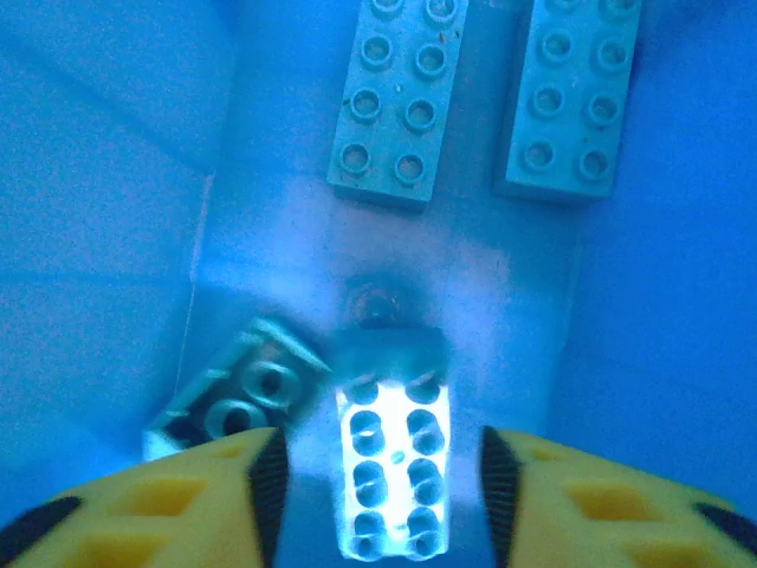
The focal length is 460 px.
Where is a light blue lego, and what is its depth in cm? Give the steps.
Pixel: (406, 50)
Edge pixels: (345, 86), (448, 106)
Apparent span = sqrt((448 - 345)^2 + (106 - 86)^2) = 105 px
True span ≈ 3.1 cm
Distance = focal length * true span / apparent span = 460 * 3.1 / 105 = 13.6 cm
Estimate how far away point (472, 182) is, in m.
0.152
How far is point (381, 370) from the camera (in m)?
0.122
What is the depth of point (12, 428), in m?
0.089
